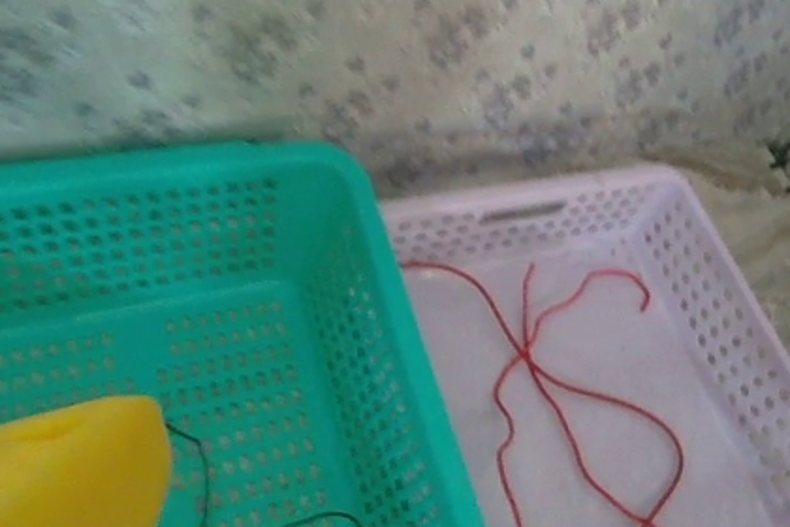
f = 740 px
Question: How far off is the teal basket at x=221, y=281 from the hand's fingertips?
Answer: Measured from the fingertips, the teal basket at x=221, y=281 is 40.8 cm away.

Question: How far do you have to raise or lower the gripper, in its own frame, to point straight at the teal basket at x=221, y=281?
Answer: For the arm to point straight at the teal basket at x=221, y=281, its up/down shift in the gripper's own frame is 19.6 cm down.

